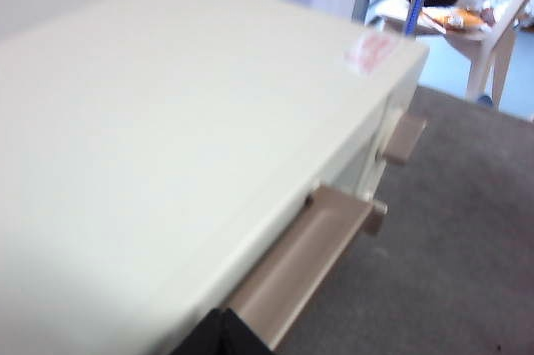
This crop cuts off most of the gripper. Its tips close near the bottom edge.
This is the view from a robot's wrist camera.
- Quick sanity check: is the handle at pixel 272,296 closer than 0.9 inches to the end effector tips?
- No.
